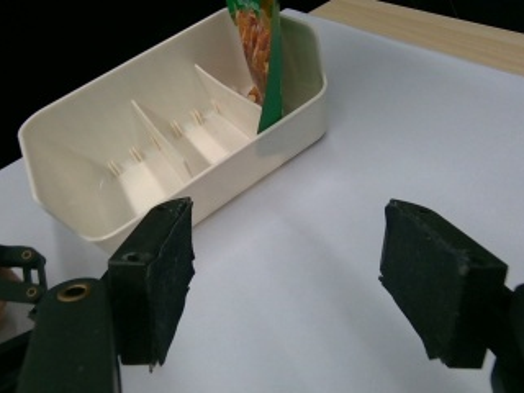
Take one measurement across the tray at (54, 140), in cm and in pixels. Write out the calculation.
Physical size ≈ 23.5 cm
Edges: (42, 209), (320, 55)
Size in the image = √((320 - 42)² + (209 - 55)²) = 318 px
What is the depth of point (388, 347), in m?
0.195
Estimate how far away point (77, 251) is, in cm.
31.9
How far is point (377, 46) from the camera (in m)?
0.392
